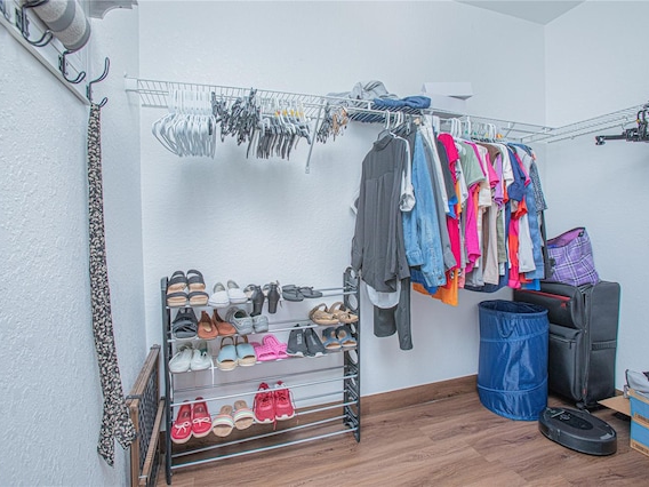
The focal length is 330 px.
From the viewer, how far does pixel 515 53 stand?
8.01 ft

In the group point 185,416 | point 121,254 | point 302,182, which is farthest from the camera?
point 302,182

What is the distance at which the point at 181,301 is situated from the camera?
55.8 inches

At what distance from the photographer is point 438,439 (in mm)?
1813

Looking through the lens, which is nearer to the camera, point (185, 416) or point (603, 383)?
point (185, 416)

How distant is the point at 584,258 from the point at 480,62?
1.50 m

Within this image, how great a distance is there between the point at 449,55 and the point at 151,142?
1977mm

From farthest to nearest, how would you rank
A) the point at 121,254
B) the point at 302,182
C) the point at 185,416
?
the point at 302,182, the point at 185,416, the point at 121,254

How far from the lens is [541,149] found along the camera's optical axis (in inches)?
99.8

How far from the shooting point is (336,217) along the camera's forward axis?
77.4 inches

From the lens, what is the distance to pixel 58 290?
76 centimetres

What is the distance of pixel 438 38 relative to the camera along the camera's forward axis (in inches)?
87.1

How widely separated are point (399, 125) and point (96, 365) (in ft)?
5.24

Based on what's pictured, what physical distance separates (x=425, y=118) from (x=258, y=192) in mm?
952

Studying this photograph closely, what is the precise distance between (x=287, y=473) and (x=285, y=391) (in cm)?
36

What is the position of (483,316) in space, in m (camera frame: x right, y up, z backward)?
(1.04, -0.47, -2.15)

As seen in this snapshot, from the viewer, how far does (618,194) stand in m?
2.10

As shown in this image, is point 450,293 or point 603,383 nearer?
point 450,293

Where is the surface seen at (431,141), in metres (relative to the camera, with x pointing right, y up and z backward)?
(0.51, 0.49, -1.57)

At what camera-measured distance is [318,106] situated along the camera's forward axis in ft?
5.48

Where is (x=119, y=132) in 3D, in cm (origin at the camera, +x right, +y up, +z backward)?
(-79, 43, -128)

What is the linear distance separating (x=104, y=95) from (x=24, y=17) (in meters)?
0.52

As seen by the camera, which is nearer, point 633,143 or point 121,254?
point 121,254
